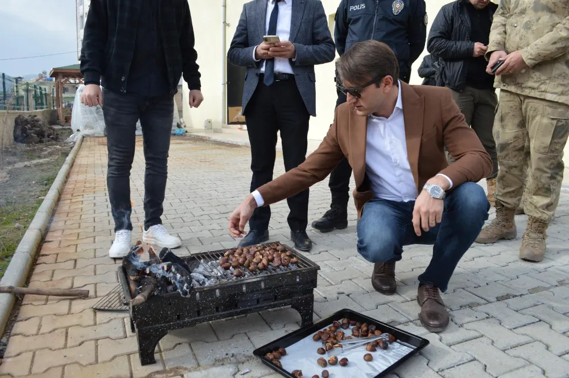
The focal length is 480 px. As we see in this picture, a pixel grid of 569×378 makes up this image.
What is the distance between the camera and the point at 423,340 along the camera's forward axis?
8.34ft

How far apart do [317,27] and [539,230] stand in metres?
2.67

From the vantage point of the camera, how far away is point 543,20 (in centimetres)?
398

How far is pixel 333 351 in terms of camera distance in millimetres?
2568

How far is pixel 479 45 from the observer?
185 inches

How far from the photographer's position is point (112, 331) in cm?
282

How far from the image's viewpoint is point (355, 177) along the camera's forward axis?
3.09 meters

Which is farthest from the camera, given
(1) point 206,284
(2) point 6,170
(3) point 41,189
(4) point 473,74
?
(2) point 6,170

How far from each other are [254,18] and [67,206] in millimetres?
3560

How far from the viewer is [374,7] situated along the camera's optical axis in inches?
180

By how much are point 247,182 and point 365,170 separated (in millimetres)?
5080

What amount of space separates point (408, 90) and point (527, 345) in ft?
5.30

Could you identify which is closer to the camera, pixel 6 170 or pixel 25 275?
pixel 25 275

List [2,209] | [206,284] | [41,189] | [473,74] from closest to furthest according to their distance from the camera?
[206,284]
[473,74]
[2,209]
[41,189]

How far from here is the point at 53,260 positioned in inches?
158

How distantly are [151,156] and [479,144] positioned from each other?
8.96 feet

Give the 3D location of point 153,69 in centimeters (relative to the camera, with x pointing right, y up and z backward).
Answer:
(-112, 102, -404)

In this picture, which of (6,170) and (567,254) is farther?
(6,170)

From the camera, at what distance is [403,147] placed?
2.95 metres

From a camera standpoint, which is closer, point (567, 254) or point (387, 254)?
point (387, 254)

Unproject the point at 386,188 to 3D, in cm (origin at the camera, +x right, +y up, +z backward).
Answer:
(67, 1, -315)

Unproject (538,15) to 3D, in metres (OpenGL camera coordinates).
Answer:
(2.15, 1.46, -4.02)

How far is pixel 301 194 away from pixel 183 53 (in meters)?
1.73
